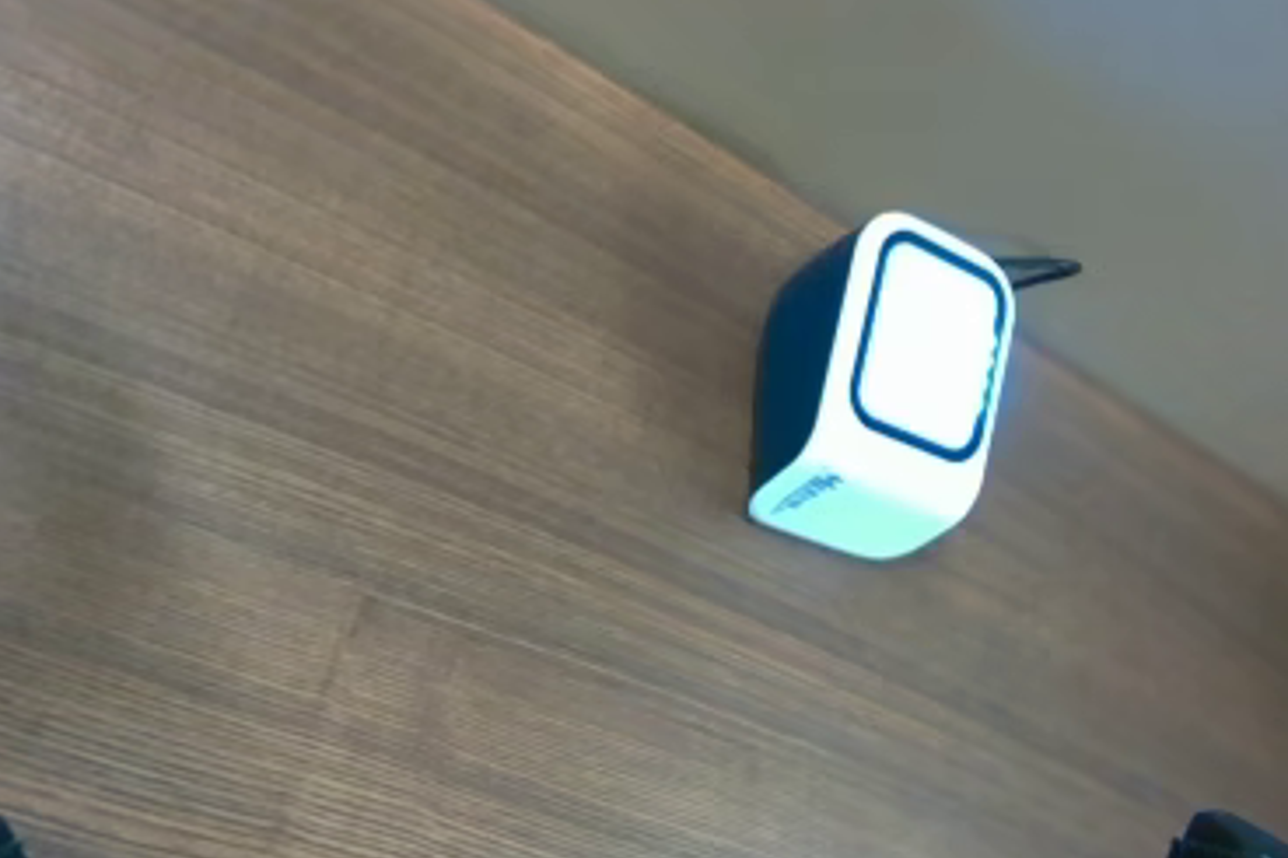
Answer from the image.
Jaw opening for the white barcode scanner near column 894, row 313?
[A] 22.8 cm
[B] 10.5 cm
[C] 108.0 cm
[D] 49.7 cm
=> [B]
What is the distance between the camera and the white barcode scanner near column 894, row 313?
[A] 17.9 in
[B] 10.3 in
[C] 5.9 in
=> [A]
